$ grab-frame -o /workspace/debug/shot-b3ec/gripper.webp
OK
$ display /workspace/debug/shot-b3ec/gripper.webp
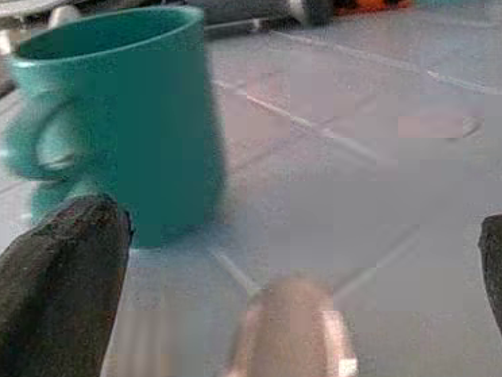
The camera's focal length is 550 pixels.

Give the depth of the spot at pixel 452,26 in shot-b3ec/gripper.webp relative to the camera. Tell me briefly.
It's roughly 48.0 cm from the lens.
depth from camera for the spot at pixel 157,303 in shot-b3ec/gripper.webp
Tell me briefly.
Roughly 21.4 cm from the viewpoint.
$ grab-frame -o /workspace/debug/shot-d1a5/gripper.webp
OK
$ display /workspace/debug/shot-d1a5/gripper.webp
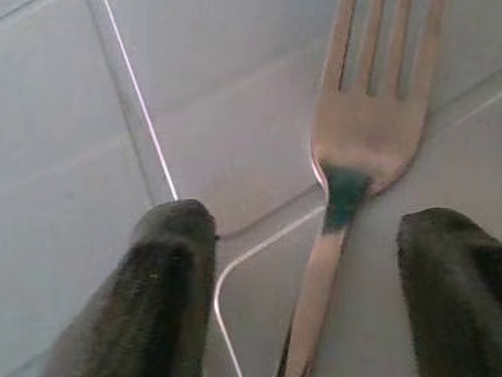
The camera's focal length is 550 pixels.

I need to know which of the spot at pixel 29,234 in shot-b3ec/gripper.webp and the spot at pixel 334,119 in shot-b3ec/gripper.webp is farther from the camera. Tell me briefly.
The spot at pixel 334,119 in shot-b3ec/gripper.webp, by depth.
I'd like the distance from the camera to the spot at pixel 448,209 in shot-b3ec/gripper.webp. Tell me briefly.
It's 24.3 cm away.
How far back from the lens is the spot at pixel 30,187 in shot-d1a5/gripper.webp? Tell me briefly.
The spot at pixel 30,187 in shot-d1a5/gripper.webp sits about 12.5 cm away.
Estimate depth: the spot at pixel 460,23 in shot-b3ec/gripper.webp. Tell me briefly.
About 48.4 cm from the camera.
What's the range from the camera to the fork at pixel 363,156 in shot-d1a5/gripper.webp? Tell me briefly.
I'd say 11.4 cm.
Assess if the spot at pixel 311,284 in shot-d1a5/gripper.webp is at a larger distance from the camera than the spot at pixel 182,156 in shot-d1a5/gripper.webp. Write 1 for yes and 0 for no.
0
